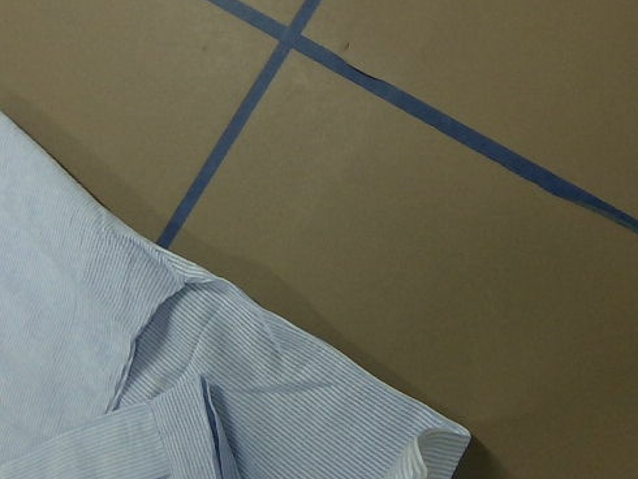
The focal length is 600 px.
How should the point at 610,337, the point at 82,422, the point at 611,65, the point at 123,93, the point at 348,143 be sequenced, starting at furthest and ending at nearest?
the point at 123,93, the point at 82,422, the point at 348,143, the point at 611,65, the point at 610,337

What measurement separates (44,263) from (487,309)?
29.4cm

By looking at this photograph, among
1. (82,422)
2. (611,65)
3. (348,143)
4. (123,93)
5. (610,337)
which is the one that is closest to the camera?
(610,337)

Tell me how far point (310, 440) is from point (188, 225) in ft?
0.511

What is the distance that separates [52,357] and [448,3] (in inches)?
13.22

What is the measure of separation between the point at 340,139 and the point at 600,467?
0.227 metres

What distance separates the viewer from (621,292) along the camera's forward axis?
294mm

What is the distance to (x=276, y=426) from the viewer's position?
1.132 ft

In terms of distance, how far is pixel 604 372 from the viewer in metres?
0.290

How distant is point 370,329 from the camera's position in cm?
33.8

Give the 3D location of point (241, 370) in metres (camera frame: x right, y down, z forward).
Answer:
(-0.046, 0.078, 0.359)

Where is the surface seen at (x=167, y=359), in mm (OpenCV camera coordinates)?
(-93, 74, 375)

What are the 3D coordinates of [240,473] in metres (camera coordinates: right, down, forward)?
(-0.045, 0.135, 0.347)

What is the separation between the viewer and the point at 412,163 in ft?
1.133

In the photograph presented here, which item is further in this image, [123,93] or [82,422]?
[123,93]

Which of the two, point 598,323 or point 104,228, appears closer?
point 598,323

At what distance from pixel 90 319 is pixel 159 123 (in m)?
0.137

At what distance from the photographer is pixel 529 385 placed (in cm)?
30.2

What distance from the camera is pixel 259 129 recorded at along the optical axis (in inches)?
15.16

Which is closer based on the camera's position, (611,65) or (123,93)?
(611,65)

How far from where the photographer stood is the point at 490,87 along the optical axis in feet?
1.104

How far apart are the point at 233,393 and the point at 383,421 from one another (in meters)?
0.092

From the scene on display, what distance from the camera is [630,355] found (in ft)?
0.943
